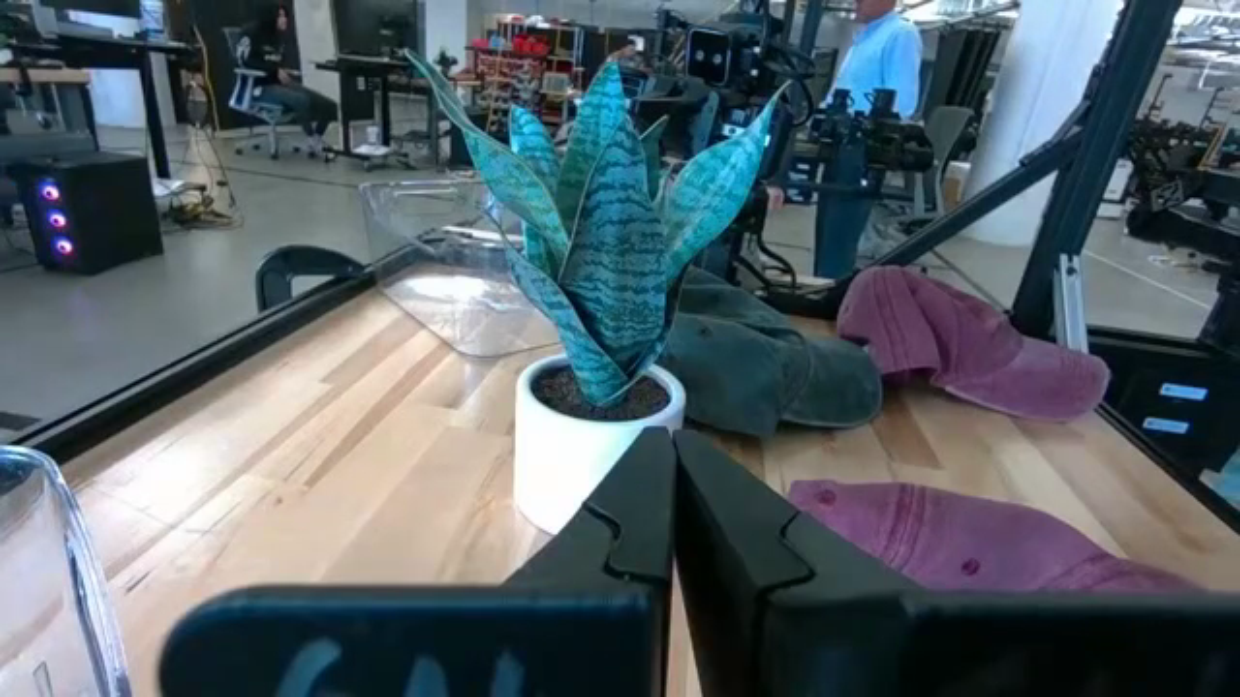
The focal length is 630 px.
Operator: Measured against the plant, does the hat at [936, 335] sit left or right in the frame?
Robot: Right.
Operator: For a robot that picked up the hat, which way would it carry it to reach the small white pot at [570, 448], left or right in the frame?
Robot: Left.
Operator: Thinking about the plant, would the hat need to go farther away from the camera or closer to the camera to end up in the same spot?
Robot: Closer.
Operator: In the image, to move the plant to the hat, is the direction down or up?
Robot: Down.
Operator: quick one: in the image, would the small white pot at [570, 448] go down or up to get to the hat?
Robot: Up.
